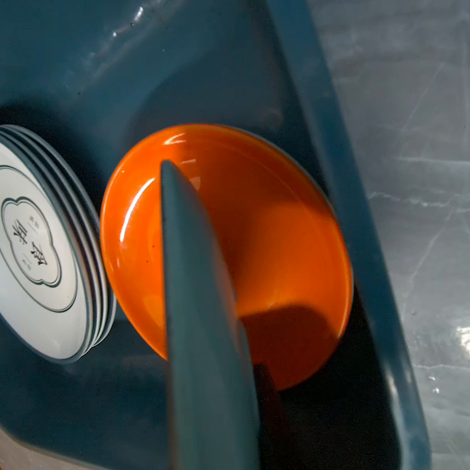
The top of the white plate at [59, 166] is 1.3 inches above the counter.
